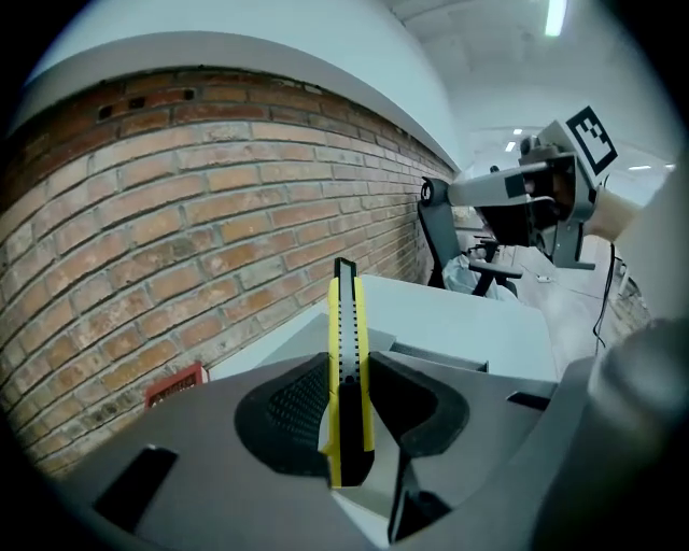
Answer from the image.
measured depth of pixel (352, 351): 9.9 cm
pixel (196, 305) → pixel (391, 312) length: 44.1 cm
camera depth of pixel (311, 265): 46.6 cm
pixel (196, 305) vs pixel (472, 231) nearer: Pixel (196, 305)
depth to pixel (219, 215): 27.3 cm
